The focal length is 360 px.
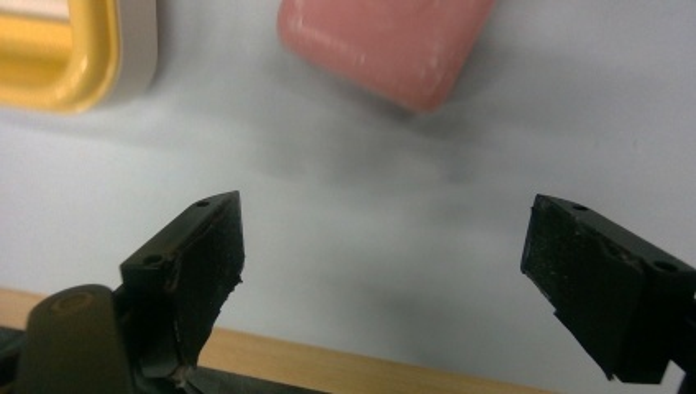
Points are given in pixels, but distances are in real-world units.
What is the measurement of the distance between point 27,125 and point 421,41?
15.8 cm

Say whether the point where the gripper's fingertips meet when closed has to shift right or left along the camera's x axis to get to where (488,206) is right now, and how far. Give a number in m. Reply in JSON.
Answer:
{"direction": "right", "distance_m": 0.045}

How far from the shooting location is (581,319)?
0.077m

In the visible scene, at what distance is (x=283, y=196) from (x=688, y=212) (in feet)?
0.496

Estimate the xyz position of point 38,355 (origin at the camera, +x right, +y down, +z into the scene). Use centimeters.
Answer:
(-4.3, 2.2, 4.9)

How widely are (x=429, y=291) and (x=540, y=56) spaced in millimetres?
97

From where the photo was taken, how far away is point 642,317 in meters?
0.063

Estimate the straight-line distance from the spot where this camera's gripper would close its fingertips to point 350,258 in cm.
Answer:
4.2

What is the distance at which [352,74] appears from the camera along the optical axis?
100 millimetres

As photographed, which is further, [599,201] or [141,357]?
[599,201]

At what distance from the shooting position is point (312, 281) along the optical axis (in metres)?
0.154

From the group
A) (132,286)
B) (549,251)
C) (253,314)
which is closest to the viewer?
(132,286)

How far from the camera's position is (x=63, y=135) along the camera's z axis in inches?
5.66

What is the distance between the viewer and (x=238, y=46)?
0.415ft

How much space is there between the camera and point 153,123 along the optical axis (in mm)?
139

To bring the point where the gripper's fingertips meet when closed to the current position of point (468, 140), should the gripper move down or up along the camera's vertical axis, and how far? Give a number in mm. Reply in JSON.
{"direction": "up", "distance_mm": 27}

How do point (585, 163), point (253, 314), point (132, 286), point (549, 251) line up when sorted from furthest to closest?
point (253, 314)
point (585, 163)
point (549, 251)
point (132, 286)

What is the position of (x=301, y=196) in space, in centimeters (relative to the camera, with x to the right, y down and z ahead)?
(-1.8, 0.0, 14.2)

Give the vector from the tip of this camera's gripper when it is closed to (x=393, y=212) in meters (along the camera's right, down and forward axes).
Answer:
(0.009, 0.000, 0.028)

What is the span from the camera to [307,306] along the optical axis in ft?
0.519

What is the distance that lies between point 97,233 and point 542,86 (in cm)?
18.9

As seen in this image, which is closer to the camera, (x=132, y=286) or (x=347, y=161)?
(x=132, y=286)

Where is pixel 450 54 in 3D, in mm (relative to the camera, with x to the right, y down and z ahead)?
(27, -37, 93)

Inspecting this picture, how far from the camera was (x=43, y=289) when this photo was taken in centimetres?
17.0

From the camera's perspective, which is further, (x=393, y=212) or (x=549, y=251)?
(x=393, y=212)

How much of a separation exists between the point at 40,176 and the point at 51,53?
0.060m
